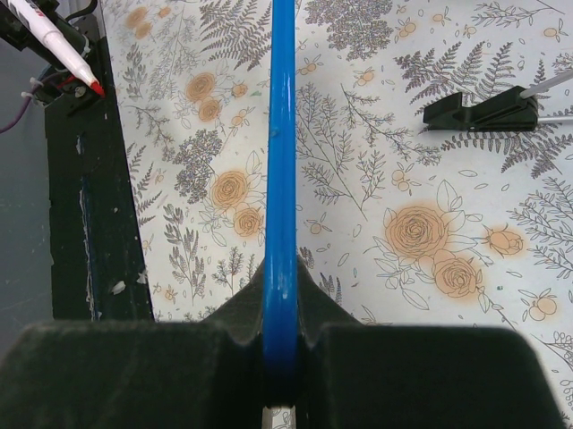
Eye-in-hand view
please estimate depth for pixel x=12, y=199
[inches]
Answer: Approximately 18.5 inches
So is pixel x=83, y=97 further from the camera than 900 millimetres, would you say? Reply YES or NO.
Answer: NO
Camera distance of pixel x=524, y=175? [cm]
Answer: Approximately 24.0 centimetres
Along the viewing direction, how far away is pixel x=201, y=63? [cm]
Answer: Approximately 41.3 centimetres
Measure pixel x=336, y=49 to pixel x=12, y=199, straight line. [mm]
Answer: Approximately 460 millimetres
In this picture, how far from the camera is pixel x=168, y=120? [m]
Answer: Approximately 0.401 metres
